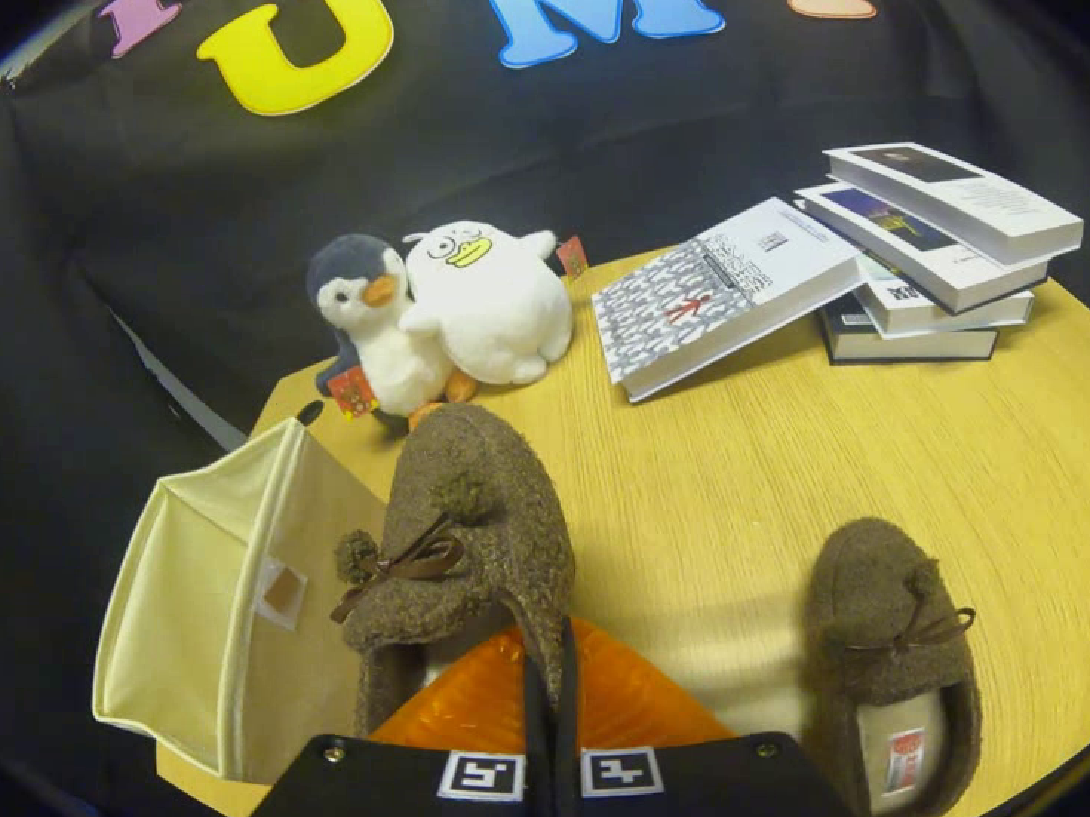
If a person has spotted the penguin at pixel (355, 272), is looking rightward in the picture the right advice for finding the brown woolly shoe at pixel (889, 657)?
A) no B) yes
B
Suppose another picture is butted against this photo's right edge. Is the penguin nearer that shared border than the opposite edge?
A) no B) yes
A
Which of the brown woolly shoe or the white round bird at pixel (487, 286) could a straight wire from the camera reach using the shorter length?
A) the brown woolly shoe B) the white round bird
A
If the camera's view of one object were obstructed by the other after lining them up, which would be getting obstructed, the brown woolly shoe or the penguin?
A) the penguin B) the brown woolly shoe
A
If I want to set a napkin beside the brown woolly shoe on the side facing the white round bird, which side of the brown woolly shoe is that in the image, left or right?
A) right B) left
B
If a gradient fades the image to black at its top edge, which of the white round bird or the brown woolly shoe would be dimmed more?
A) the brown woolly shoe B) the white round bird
B
